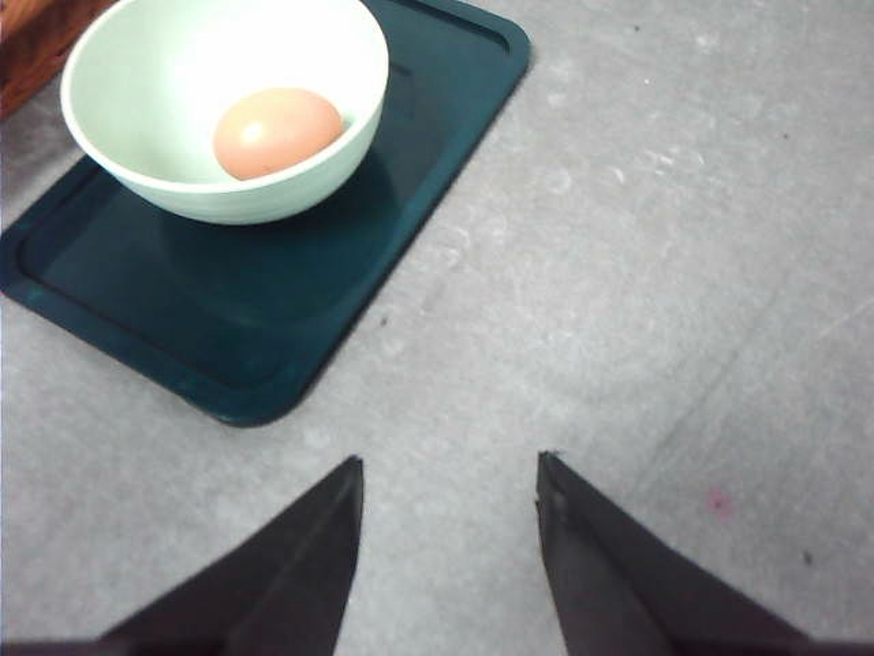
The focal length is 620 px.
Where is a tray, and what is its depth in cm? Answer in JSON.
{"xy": [232, 315], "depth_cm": 27.4}
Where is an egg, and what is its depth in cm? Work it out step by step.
Pixel: (275, 129)
Edge pixels: (214, 154), (332, 104)
Size in the image = sqrt((332 - 214)^2 + (154 - 104)^2) = 128 px
Real size: about 5.8 cm
Distance = focal length * real size / size in the image = 620 * 5.8 / 128 = 28.1 cm
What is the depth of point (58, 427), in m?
0.253
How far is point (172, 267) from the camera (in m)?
0.284
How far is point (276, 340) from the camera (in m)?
0.268
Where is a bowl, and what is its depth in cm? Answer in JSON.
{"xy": [156, 69], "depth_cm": 28.7}
